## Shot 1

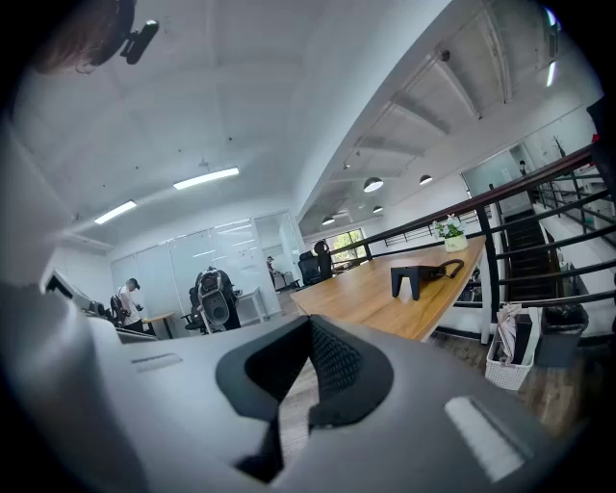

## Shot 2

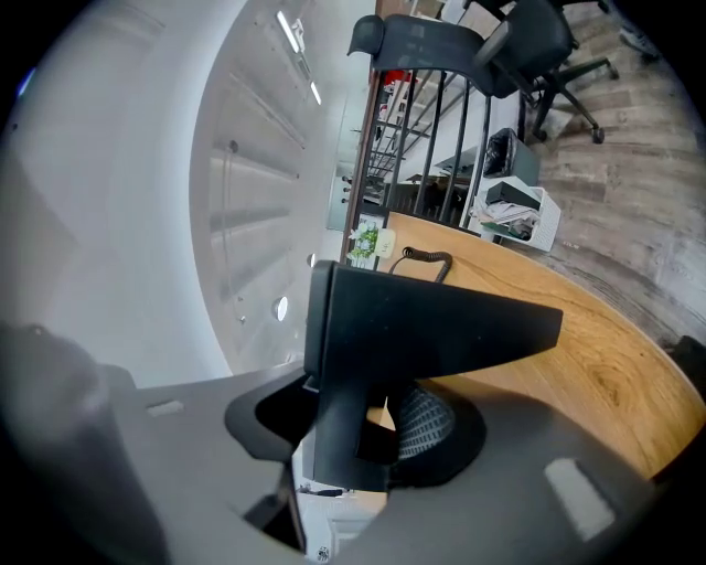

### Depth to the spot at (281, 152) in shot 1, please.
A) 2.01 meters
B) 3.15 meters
B) 3.15 meters

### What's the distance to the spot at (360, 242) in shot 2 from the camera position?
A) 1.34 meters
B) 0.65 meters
B) 0.65 meters

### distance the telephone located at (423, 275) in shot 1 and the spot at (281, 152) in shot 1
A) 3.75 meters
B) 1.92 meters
A) 3.75 meters

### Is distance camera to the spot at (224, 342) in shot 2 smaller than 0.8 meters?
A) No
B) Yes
A) No

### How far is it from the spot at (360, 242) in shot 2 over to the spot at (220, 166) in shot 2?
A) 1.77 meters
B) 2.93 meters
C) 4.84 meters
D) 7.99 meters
B) 2.93 meters

